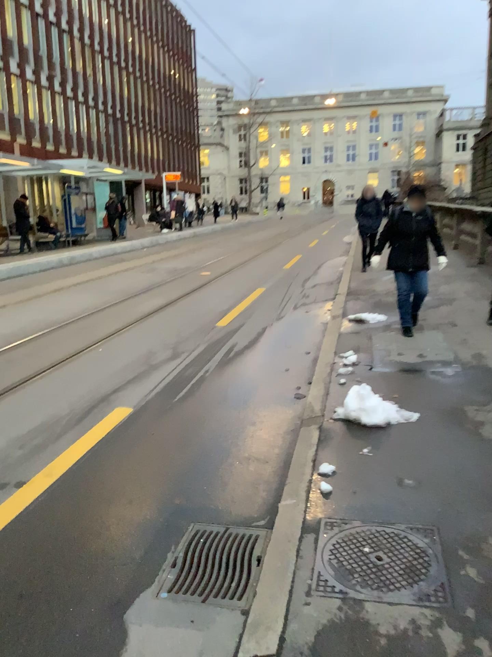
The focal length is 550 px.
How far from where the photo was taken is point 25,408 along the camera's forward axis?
433 centimetres

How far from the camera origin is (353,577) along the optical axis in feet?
6.94

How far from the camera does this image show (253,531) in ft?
8.58

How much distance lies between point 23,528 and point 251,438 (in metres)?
1.49

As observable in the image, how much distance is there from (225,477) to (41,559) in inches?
41.7

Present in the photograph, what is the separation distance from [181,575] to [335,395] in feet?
6.79

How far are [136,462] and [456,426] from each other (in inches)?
78.8

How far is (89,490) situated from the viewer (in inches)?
120

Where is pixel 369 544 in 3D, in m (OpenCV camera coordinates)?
(0.53, 0.94, 2.31)

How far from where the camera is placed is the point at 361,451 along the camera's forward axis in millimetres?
3145

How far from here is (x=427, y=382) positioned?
13.9ft

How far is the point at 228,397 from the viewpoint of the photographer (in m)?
4.41

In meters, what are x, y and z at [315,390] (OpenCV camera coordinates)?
(0.56, 0.55, 4.35)

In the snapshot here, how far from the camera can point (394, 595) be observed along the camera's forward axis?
2.00 metres

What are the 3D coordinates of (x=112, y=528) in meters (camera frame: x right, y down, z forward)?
(-0.65, 1.01, 2.67)

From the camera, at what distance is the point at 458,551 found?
2.23 metres

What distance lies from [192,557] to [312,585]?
601 millimetres
